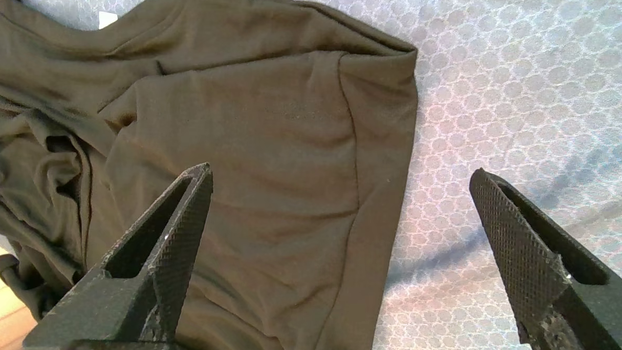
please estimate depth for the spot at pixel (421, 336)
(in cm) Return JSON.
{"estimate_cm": 20.1}
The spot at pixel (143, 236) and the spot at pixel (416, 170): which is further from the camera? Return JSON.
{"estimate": "spot at pixel (416, 170)"}
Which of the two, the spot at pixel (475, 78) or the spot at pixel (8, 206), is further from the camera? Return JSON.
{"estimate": "spot at pixel (8, 206)"}
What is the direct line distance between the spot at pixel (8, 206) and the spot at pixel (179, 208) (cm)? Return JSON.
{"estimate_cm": 37.7}
